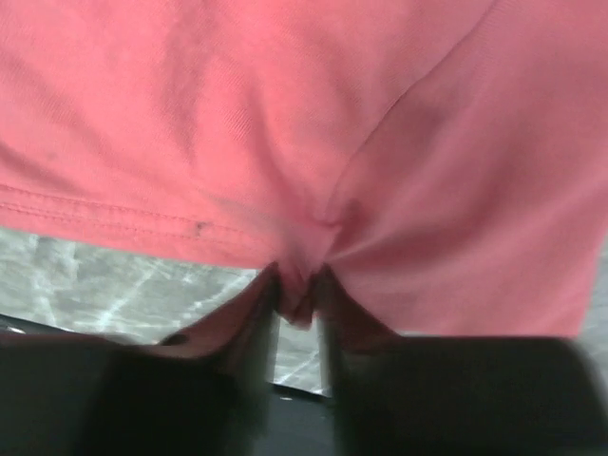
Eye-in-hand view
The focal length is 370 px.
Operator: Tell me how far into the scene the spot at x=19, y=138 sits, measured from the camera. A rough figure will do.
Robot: 12 cm.
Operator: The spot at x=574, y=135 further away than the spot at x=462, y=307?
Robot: Nope.
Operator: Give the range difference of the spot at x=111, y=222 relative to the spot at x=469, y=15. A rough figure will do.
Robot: 3 cm.
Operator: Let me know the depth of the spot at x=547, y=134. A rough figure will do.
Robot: 11 cm.
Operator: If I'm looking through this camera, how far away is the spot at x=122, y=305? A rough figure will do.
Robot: 16 cm.
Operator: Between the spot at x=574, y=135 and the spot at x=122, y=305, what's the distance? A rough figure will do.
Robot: 18 cm.
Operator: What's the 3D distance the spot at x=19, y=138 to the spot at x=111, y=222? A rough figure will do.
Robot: 4 cm.
